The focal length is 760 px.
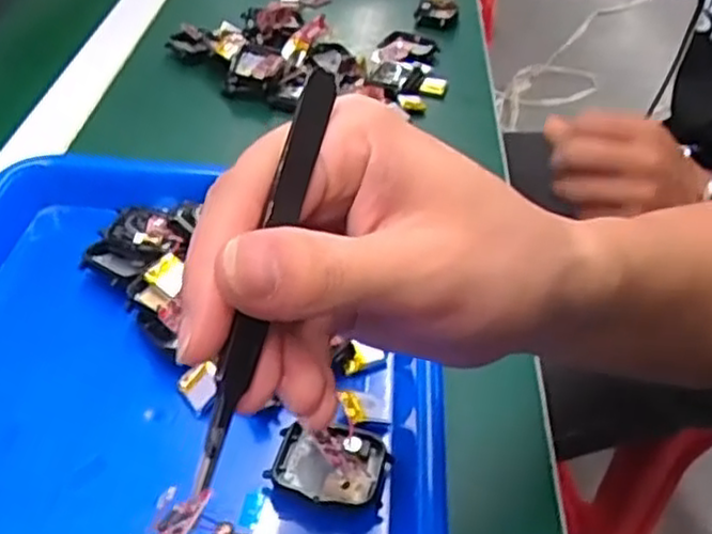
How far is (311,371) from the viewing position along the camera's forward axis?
0.20 m

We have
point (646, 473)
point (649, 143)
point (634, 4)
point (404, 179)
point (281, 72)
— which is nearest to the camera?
point (404, 179)

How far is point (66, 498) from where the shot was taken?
0.31 m

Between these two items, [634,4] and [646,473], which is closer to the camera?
[646,473]

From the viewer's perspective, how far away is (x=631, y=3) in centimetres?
237.4

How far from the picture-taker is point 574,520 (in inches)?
38.43

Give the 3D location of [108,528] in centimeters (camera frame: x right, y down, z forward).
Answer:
(-9.6, 10.1, 29.5)

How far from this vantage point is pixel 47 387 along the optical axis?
0.36 meters

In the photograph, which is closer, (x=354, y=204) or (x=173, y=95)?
(x=354, y=204)

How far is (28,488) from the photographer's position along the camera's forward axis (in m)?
0.31

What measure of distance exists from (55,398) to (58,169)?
149mm

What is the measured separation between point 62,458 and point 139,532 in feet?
0.18

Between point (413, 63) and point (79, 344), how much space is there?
355 mm

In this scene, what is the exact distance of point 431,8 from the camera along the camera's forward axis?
69.7 centimetres

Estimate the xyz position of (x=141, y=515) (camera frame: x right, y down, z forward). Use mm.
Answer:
(-84, 97, 298)

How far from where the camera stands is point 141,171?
1.463ft

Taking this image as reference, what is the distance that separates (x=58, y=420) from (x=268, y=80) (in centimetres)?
31.0

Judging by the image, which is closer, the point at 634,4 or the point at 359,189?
the point at 359,189

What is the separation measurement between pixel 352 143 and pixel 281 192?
0.078 ft

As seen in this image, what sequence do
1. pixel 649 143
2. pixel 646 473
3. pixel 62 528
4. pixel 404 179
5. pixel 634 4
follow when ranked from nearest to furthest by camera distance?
pixel 404 179, pixel 62 528, pixel 649 143, pixel 646 473, pixel 634 4

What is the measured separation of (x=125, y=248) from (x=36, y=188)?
0.08 meters

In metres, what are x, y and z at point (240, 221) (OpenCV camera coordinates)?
(-0.029, -0.011, 0.188)

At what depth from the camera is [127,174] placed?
44.6 centimetres
